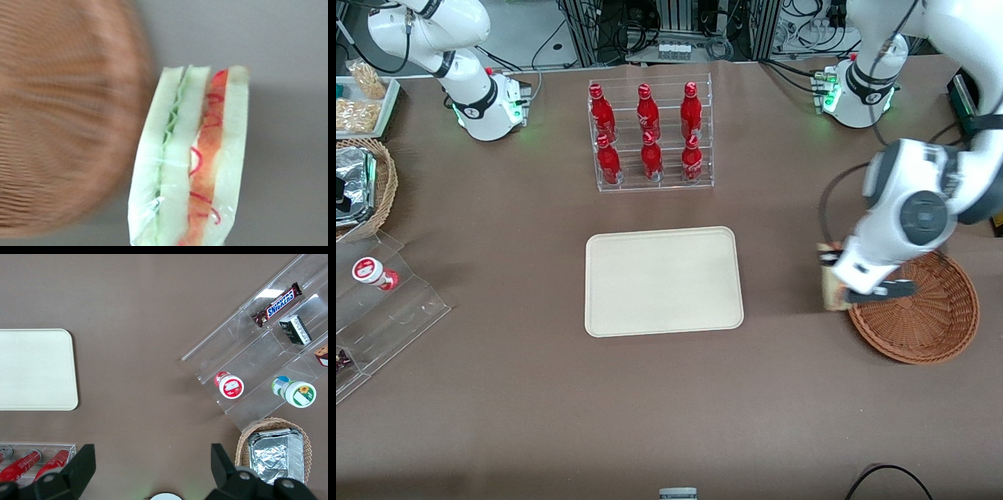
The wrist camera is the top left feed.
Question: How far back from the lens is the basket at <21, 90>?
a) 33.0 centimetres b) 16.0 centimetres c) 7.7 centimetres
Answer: a

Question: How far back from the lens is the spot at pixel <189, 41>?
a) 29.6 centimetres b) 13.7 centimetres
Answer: a

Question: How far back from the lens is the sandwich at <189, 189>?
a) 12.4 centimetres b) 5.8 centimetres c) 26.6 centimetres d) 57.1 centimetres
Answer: a

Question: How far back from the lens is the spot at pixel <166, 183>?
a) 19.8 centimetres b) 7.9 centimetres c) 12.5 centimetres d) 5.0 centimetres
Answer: c

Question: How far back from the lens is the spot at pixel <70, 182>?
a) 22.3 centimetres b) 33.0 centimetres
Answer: b

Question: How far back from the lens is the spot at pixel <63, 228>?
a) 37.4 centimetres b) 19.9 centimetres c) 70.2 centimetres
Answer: a

